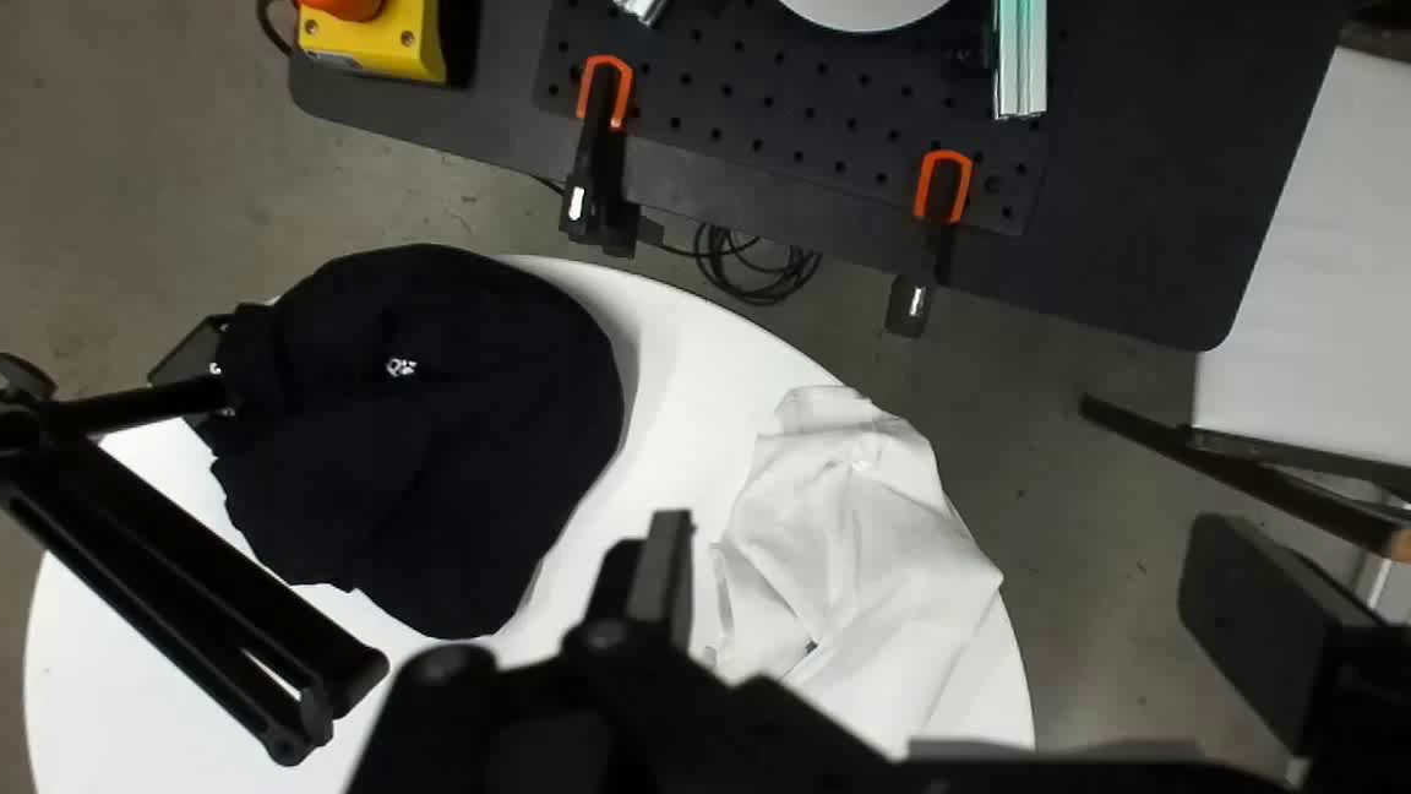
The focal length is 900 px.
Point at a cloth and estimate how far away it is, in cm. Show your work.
Position in the image: (859, 580)
Endpoints: (734, 508), (982, 623)
Span in the image = √((982 - 734)² + (623 - 508)²) = 273 px
Real span ≈ 20.0 cm
Depth = focal length · real span / span in the image = 900 · 20.0 / 273 = 65.9 cm
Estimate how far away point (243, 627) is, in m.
0.45
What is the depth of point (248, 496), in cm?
66.2
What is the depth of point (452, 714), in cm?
9.8
